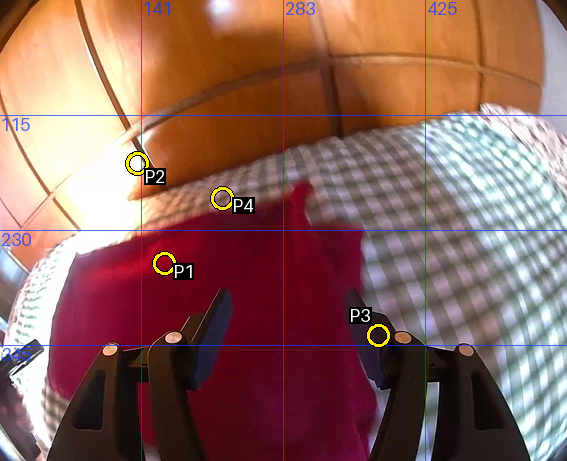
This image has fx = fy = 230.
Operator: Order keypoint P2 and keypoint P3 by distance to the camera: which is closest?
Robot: keypoint P3
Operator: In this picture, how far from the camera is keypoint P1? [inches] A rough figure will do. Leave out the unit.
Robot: 10
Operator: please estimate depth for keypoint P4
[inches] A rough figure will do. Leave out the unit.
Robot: 13
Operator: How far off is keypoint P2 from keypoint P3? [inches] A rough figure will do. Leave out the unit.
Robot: 21
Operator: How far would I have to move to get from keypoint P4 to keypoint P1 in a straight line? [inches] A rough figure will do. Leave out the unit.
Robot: 5
